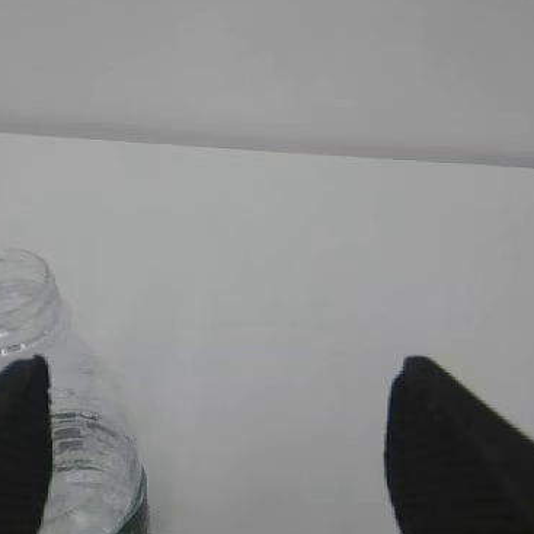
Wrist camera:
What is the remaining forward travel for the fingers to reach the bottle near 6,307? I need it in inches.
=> about 2.8 in
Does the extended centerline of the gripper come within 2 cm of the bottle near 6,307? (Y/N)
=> N
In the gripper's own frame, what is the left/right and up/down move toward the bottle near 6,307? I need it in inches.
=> left 2.2 in, down 1.0 in
